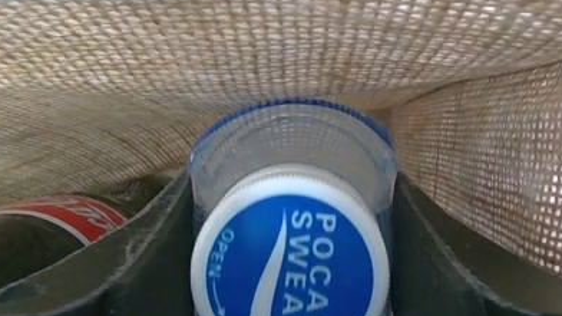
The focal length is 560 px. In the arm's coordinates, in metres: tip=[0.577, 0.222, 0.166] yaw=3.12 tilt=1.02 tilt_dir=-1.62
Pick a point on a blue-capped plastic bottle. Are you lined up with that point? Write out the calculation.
Blue-capped plastic bottle: pixel (291, 175)
Going straight down, the gripper lands at: (295, 184)
Offset right in the image ~ -0.002 m
Offset up in the image ~ 0.001 m
Image right, in the arm's axes = (cos(yaw), sin(yaw)) = (cos(3.12), sin(3.12)) = (-1.000, 0.022)
Image up, in the arm's axes = (-sin(yaw), cos(yaw)) = (-0.022, -1.000)
Move = offset right * image right + offset up * image up = -0.002 * (-1.000, 0.022) + 0.001 * (-0.022, -1.000) = (0.002, -0.001) m
Target = tip + move = (0.577, 0.222) + (0.002, -0.001) = (0.579, 0.221) m
Distance to move = sqrt(0.002**2 + (-0.001)**2) = 0.002 m
Lined up (within 0.02 m)? 0.002 < 0.02, so yes
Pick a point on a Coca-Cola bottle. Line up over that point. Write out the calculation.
Coca-Cola bottle: pixel (0, 247)
Going straight down, the gripper lands at: (295, 184)
Offset right in the image ~ -0.063 m
Offset up in the image ~ -0.013 m
Image right, in the arm's axes = (cos(yaw), sin(yaw)) = (cos(3.12), sin(3.12)) = (-1.000, 0.022)
Image up, in the arm's axes = (-sin(yaw), cos(yaw)) = (-0.022, -1.000)
Move = offset right * image right + offset up * image up = -0.063 * (-1.000, 0.022) + (-0.013) * (-0.022, -1.000) = (0.063, 0.012) m
Target = tip + move = (0.577, 0.222) + (0.063, 0.012) = (0.640, 0.234) m
Distance to move = sqrt(0.063**2 + 0.012**2) = 0.064 m
Lined up to begin with (within 0.02 m)? 0.064 >= 0.02, so no
